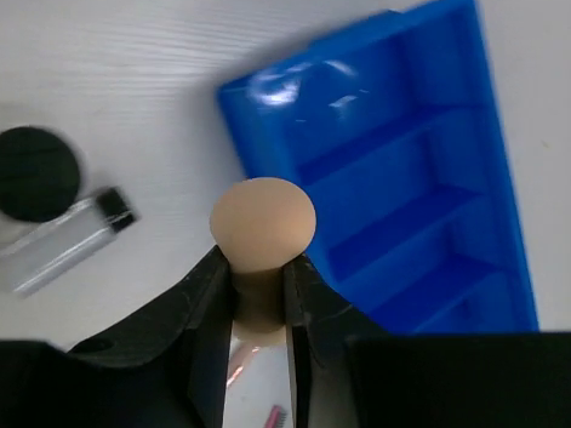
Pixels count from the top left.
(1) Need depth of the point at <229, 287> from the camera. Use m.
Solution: 0.124
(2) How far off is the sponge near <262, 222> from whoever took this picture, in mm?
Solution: 129
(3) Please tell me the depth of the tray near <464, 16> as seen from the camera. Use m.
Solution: 0.351
